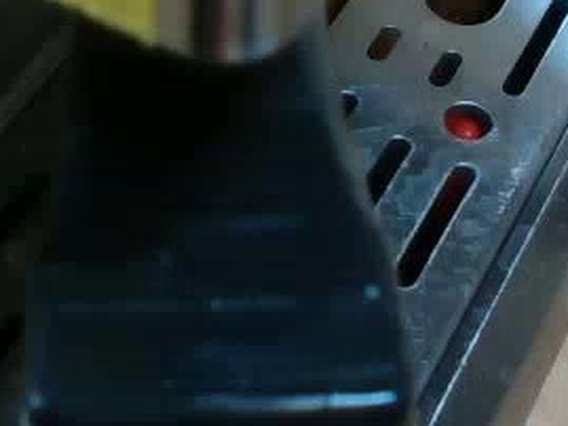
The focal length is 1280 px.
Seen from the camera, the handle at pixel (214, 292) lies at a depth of 8.4 cm.
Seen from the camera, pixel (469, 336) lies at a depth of 26.4 cm.
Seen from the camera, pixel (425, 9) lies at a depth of 32.1 cm.
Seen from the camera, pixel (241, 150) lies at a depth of 9.4 cm.
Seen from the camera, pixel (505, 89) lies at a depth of 31.1 cm.
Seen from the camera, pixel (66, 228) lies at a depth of 8.7 cm.
